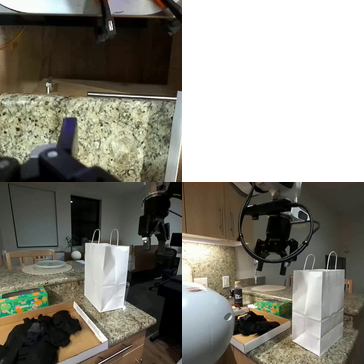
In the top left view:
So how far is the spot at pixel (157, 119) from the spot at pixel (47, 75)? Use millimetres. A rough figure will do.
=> Estimated: 928 mm.
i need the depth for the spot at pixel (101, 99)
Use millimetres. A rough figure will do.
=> It's 511 mm away.
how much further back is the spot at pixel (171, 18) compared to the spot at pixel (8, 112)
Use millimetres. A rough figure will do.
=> Something like 101 mm.
